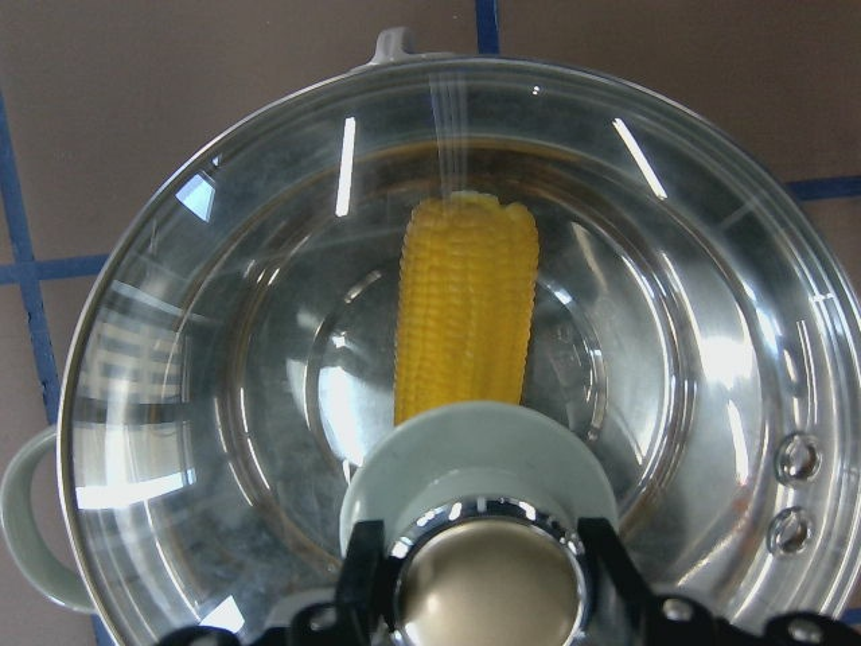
lateral/vertical alignment correction for the lid at (694, 346)
a: left: 9 cm, then up: 4 cm b: right: 9 cm, then up: 4 cm c: right: 9 cm, then down: 4 cm d: left: 9 cm, then down: 4 cm
b
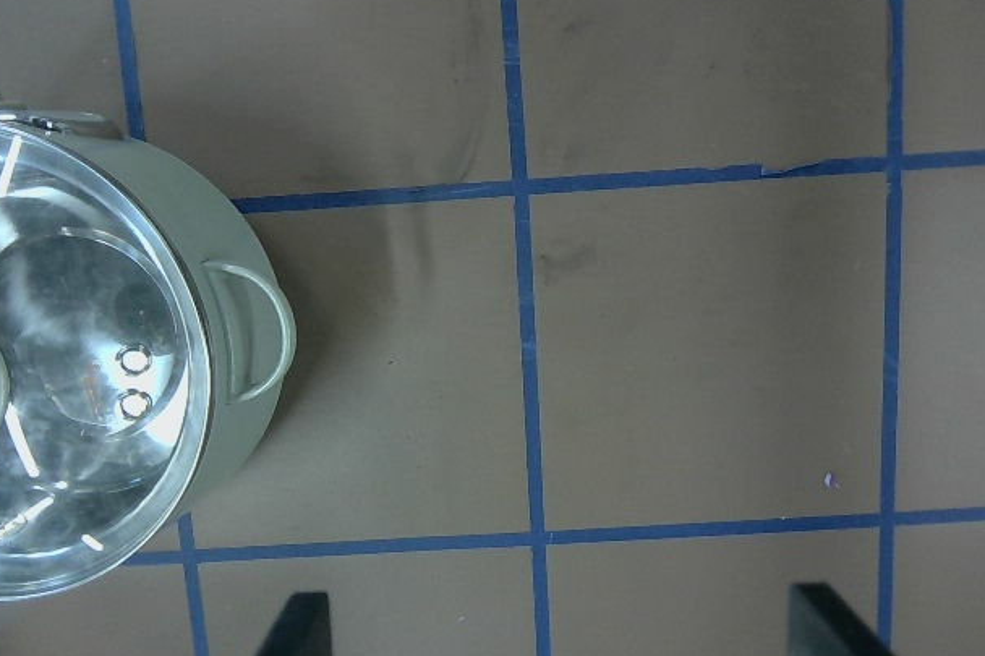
lateral/vertical alignment correction for the lid
a: right: 25 cm, then up: 1 cm b: left: 25 cm, then up: 1 cm
b
